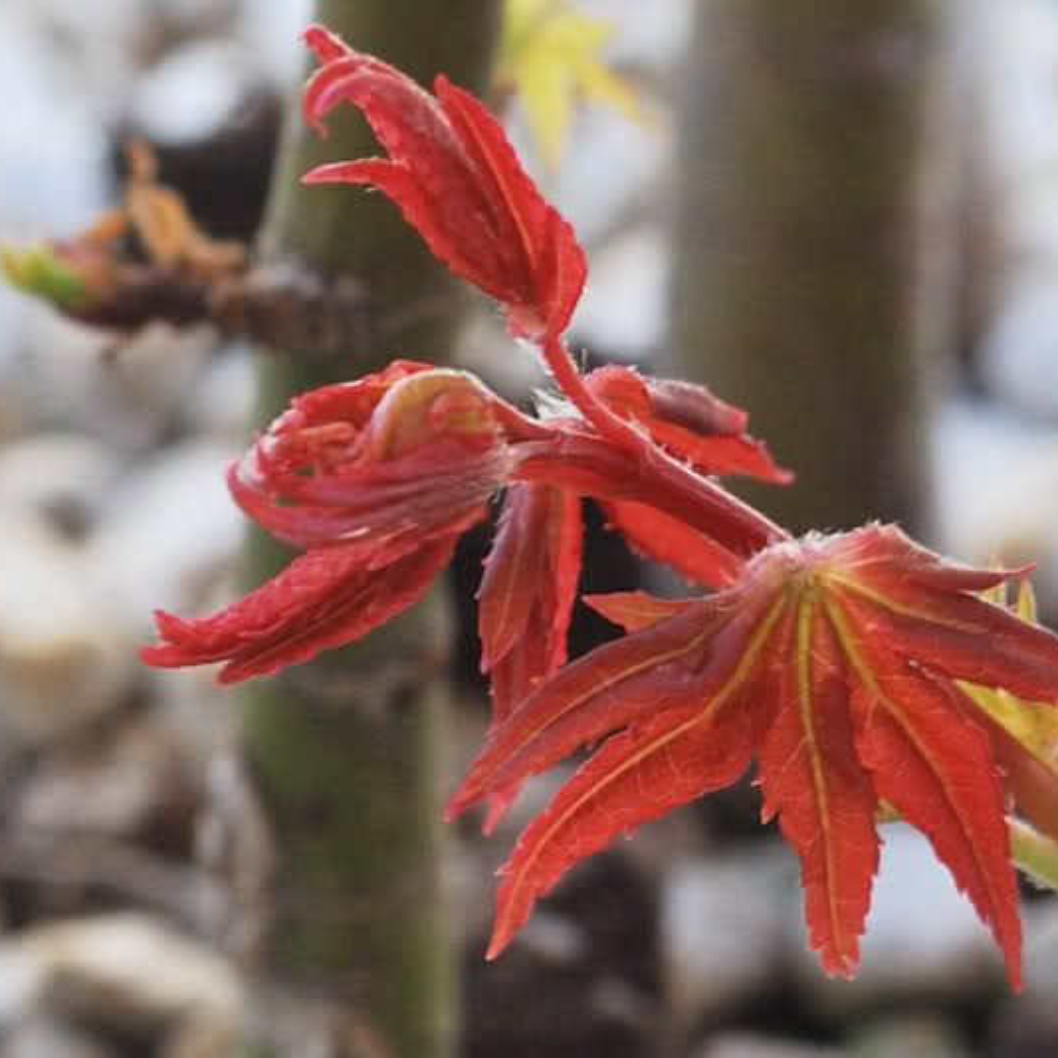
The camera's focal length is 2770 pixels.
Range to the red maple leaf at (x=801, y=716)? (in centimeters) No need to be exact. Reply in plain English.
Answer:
The depth at the red maple leaf at (x=801, y=716) is 14 centimetres.
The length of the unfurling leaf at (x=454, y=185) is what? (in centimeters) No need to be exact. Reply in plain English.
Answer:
In real life, the unfurling leaf at (x=454, y=185) is about 2 centimetres long.
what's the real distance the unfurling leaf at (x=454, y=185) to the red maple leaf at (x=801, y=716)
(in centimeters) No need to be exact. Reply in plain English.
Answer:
A straight line from the unfurling leaf at (x=454, y=185) to the red maple leaf at (x=801, y=716) would be 3 centimetres long.
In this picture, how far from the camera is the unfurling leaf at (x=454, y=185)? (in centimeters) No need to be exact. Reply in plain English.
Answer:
The camera is separated from the unfurling leaf at (x=454, y=185) by 14 centimetres.
